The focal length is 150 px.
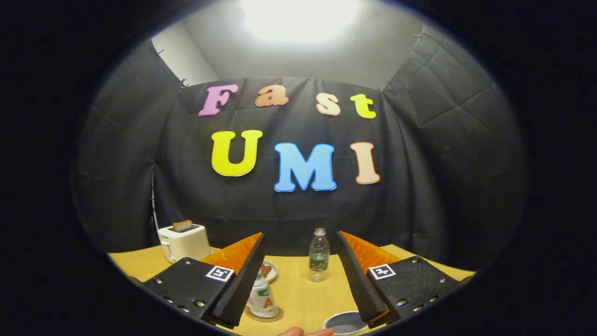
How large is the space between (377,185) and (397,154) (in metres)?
0.280

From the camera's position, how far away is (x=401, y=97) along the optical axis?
2.842ft

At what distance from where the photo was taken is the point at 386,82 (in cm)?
107.3

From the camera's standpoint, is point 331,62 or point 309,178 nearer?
point 309,178

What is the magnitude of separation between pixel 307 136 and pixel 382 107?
725 millimetres

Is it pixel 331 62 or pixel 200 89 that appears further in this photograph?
pixel 331 62

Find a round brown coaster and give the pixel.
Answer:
(279, 316)

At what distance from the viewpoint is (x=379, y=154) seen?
2.930 ft

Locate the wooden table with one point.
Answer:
(298,289)

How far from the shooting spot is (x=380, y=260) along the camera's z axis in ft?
0.262

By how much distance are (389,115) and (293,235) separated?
1.150 meters

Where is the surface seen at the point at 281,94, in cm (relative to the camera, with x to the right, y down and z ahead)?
(-15.5, -64.3, 94.5)

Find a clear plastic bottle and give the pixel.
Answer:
[319,255]

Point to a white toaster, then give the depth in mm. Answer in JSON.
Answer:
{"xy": [183, 241], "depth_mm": 321}

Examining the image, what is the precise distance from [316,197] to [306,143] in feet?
1.146

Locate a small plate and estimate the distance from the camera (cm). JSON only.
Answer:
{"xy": [269, 269], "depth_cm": 41.8}

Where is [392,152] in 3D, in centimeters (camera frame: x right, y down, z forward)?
(58.5, -15.9, 87.7)

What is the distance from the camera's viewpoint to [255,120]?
2.834 feet

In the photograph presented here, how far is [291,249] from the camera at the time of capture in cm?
71.1

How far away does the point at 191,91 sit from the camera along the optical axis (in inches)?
32.03

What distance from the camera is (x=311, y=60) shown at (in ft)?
3.547

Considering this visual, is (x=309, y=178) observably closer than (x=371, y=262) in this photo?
No
